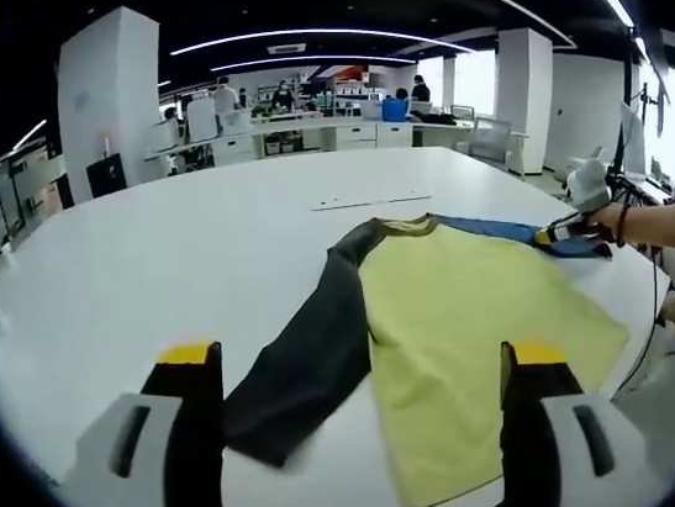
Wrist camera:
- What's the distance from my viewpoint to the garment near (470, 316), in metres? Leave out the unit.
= 0.285
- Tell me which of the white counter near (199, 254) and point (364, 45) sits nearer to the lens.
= white counter near (199, 254)
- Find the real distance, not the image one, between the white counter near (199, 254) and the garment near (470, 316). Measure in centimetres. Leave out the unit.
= 47.7
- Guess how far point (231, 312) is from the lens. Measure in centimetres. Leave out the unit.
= 33.6
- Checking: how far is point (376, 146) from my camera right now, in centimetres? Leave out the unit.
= 239.0
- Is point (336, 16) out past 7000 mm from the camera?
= nope
